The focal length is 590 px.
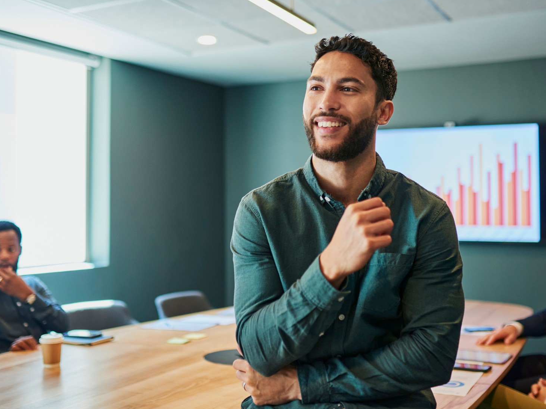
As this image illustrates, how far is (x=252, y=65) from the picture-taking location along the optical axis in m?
5.43

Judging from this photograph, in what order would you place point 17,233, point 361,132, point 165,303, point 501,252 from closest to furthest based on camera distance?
point 361,132, point 17,233, point 165,303, point 501,252

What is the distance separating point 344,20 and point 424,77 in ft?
5.69

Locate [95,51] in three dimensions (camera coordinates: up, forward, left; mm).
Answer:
(1245, 4819, 1438)

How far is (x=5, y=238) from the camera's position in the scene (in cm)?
323

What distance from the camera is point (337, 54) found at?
1355 millimetres

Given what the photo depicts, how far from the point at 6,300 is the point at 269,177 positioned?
3.46m

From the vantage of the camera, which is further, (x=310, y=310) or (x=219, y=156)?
(x=219, y=156)

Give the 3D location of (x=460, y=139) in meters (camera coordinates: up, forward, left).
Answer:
(0.58, 5.20, -1.68)

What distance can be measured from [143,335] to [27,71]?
9.01 feet

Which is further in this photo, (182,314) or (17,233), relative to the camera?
(182,314)

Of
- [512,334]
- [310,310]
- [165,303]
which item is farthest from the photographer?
[165,303]

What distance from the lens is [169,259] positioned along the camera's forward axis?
5.72 metres

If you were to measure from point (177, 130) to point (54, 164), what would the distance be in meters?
1.31

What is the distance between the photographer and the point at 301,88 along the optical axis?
6.01 m

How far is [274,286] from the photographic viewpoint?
1269 millimetres

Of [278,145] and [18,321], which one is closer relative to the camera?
[18,321]

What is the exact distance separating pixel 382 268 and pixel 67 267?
402 cm

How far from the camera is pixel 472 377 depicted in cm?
212

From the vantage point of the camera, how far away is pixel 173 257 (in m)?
5.76

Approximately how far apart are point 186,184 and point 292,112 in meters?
1.32

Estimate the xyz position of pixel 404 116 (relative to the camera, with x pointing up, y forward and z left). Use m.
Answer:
(0.84, 5.52, -1.25)

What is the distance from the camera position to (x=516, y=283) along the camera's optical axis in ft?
16.6
